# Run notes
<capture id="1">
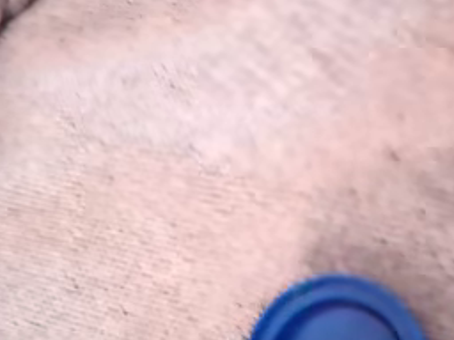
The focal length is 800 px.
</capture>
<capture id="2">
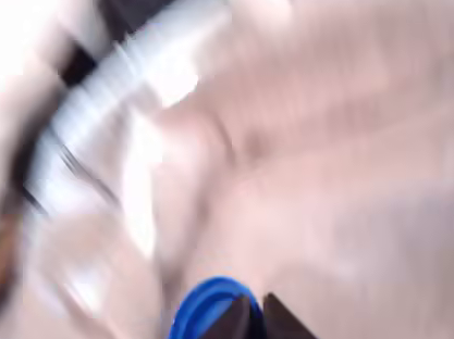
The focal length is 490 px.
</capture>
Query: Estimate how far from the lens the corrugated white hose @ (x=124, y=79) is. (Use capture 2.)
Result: Around 224 millimetres.
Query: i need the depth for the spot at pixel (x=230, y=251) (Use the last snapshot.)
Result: It's roughly 220 millimetres from the lens.
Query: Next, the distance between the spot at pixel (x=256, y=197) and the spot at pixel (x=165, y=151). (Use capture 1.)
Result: The distance is about 29 millimetres.
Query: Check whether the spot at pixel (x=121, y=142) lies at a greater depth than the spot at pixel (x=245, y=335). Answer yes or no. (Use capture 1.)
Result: yes
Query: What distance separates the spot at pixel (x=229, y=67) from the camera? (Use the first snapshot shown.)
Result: The spot at pixel (x=229, y=67) sits about 194 millimetres away.
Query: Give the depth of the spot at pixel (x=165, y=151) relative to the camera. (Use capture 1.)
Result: Estimated at 191 millimetres.
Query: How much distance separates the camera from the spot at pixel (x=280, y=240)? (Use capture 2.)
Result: Its depth is about 210 millimetres.
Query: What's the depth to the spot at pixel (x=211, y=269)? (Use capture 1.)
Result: The spot at pixel (x=211, y=269) sits about 173 millimetres away.
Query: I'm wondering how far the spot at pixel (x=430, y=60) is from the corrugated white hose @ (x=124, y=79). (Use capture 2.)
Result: They're about 130 millimetres apart.
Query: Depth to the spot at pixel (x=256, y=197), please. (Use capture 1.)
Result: Approximately 173 millimetres.
